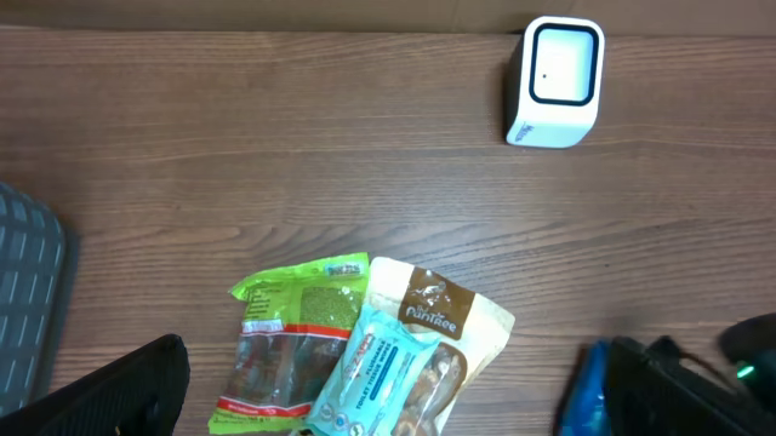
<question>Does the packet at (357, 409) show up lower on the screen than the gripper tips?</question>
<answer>yes</answer>
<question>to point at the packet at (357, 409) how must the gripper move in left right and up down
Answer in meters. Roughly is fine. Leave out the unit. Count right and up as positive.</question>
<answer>-0.03, -0.22</answer>
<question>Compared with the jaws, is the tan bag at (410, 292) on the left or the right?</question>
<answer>right</answer>
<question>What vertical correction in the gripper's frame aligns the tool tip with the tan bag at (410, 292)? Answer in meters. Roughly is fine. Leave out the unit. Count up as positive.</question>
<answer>-0.18</answer>
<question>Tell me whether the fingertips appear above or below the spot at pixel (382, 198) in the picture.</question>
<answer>below</answer>
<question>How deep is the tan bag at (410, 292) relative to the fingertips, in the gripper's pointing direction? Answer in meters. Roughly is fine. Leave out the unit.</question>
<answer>0.27</answer>
